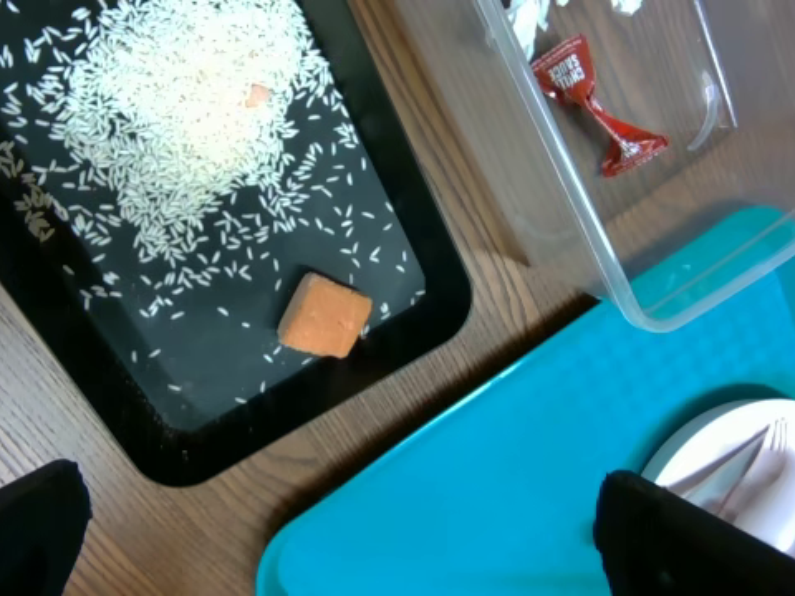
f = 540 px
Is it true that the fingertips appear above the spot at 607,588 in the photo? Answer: Yes.
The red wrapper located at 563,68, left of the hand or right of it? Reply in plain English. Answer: To bring the tool in line with the red wrapper located at 563,68, nudge it right.
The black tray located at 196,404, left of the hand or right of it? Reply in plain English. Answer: To bring the tool in line with the black tray located at 196,404, nudge it left.
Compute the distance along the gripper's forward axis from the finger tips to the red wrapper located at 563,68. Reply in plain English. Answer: The gripper's remaining advance to be level with the red wrapper located at 563,68 is 23.2 centimetres.
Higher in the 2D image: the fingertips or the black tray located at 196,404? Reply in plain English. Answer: In the 2D image, the black tray located at 196,404 appears higher than the fingertips.
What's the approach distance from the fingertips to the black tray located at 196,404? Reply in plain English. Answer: Along the gripper's pointing direction, the black tray located at 196,404 lies ahead of the fingertips by 16.7 centimetres.
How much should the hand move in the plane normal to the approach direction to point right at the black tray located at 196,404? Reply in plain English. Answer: Aligning the claw with the black tray located at 196,404 in the tool frame takes 8.0 centimetres to the left and 10.8 centimetres down.
